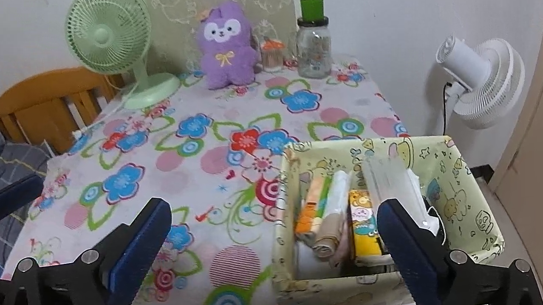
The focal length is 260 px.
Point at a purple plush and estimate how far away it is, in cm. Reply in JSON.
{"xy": [227, 50], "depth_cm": 58.7}
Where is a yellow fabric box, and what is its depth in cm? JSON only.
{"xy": [458, 198], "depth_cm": 21.4}
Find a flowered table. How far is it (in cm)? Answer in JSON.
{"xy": [207, 135], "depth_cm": 47.1}
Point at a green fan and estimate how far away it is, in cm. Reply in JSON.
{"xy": [108, 37], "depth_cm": 44.4}
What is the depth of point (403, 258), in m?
0.083
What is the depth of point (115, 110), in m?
0.596
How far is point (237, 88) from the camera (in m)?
0.613
